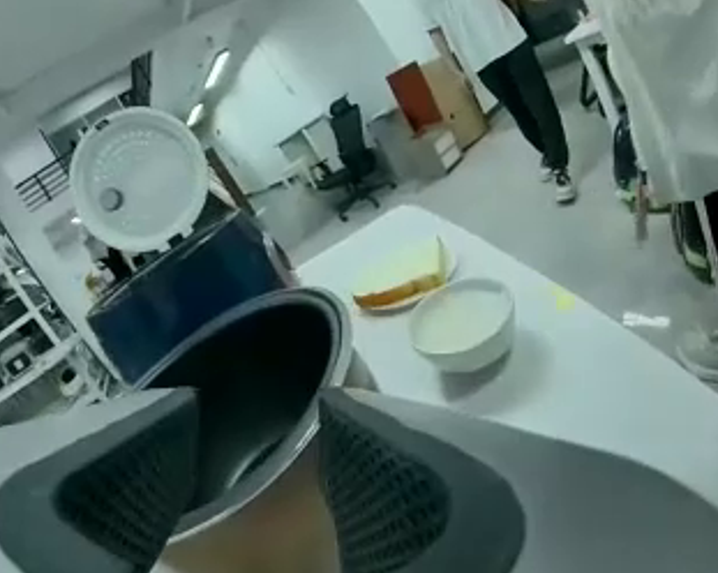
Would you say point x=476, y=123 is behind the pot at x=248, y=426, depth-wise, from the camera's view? Yes.
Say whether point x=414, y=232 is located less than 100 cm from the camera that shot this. Yes.
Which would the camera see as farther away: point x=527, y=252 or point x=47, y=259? point x=47, y=259
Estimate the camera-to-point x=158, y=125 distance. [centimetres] 49.5
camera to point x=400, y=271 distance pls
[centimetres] 48.6
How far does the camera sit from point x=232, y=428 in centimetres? 32.7
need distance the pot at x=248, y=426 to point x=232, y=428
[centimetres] 1.6
